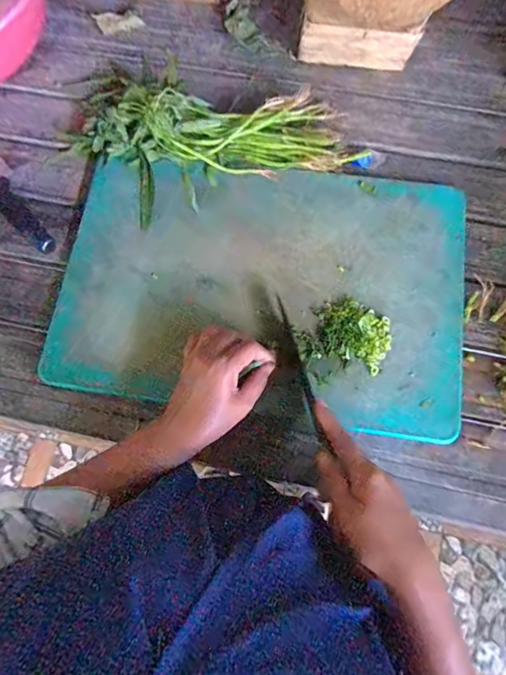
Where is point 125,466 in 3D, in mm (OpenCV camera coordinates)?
(-113, 115, 377)

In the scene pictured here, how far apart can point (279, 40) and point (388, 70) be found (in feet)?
0.508

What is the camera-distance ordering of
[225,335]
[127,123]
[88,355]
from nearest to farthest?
[225,335] < [88,355] < [127,123]

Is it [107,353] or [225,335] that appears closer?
[225,335]

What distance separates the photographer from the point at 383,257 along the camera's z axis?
479 mm

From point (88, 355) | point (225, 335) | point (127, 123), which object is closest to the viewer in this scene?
point (225, 335)

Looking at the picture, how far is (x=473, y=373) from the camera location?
0.457m

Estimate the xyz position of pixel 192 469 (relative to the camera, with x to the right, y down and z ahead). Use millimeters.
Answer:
(-58, 125, 404)

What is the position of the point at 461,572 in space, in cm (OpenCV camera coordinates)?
(60.3, 68.1, 122.8)

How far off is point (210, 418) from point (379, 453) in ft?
0.597

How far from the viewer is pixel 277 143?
20.12 inches

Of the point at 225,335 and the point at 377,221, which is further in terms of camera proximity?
the point at 377,221

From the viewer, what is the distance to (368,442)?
44.1 cm

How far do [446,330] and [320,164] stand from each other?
0.243 meters

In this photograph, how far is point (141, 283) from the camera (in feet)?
1.563

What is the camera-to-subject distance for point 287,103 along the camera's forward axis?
530 mm

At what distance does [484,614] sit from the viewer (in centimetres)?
120.3

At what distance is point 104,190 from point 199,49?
0.869 ft

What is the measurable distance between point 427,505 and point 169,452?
0.264 meters

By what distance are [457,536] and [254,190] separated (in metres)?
1.215

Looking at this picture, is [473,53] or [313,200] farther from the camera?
[473,53]

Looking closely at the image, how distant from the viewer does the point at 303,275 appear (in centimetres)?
47.5

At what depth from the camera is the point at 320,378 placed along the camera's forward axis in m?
0.444
